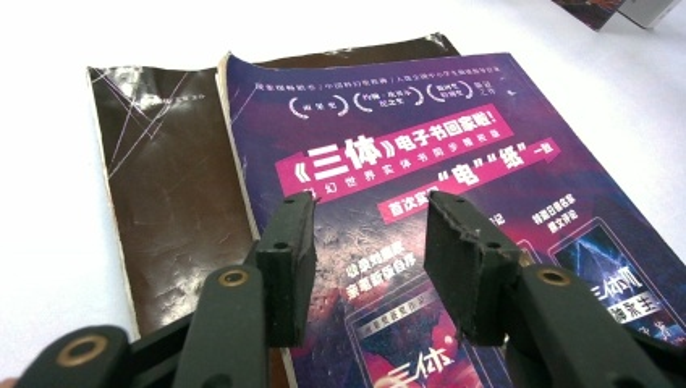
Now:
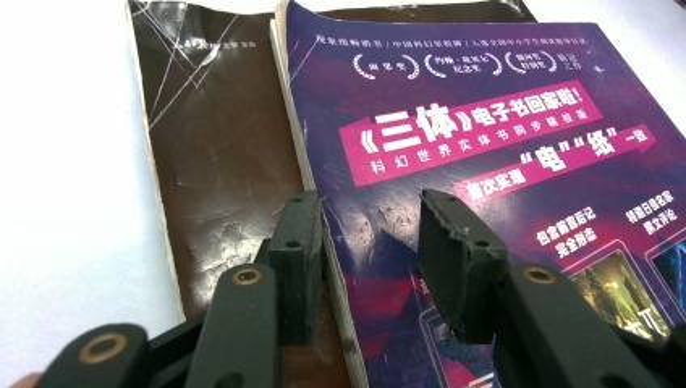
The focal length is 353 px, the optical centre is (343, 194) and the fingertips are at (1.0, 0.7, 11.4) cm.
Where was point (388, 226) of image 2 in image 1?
[319, 244]
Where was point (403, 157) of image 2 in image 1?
[332, 184]
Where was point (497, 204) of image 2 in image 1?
[416, 218]
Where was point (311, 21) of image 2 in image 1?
[250, 72]
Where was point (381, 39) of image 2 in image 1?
[314, 83]
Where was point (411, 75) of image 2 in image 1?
[341, 112]
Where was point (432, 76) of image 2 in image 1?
[360, 112]
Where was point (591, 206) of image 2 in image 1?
[501, 212]
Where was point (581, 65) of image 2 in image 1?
[495, 90]
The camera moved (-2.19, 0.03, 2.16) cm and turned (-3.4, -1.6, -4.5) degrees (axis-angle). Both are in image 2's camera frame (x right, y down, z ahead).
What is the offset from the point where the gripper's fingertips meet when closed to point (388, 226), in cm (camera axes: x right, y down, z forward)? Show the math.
Match in image 1: (319, 244)
Lens distortion: small
Corrected for the turn = (319, 244) rotated by (3.4, 1.6, 4.5) degrees = (326, 221)
Disparity in x = 326 − 388 = -62 px
Pixels from centre = 326 − 343 = -17 px
Depth = (focal length × move right − pixels from centre × move ahead) / disparity = (353 × (-2.19) − (-17) × 2.16) / (-62) = (-773.07 − (-36.72)) / (-62) = -736.35 / (-62) = 11.9 cm
Right of the camera = (x − centre x) × depth / focal length = (388 − 343) × 11.9 / 353 = 1.5 cm
Down from the camera = (y − centre y) × depth / focal length = (226 − 194) × 11.9 / 353 = 1.1 cm
Offset = (right, down, depth) − fingertips = (1.5, 1.1, 11.9) − (1.0, 0.7, 11.4) = (0.5, 0.4, 0.5) cm
Between the fingers? yes
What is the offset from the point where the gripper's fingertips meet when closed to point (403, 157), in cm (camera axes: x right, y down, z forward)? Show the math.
Match in image 1: (332, 184)
Lens distortion: small
Corrected for the turn = (332, 184) rotated by (3.4, 1.6, 4.5) degrees = (343, 163)
Disparity in x = 343 − 403 = -60 px
Pixels from centre = 343 − 343 = 0 px
Depth = (focal length × move right − pixels from centre × move ahead) / disparity = (353 × (-2.19) − 0 × 2.16) / (-60) = (-773.07 − 0) / (-60) = -773.07 / (-60) = 12.9 cm
Right of the camera = (x − centre x) × depth / focal length = (403 − 343) × 12.9 / 353 = 2.2 cm
Down from the camera = (y − centre y) × depth / focal length = (157 − 194) × 12.9 / 353 = -1.4 cm
Offset = (right, down, depth) − fingertips = (2.2, -1.4, 12.9) − (1.0, 0.7, 11.4) = (1.2, -2.1, 1.5) cm
Between the fingers? no
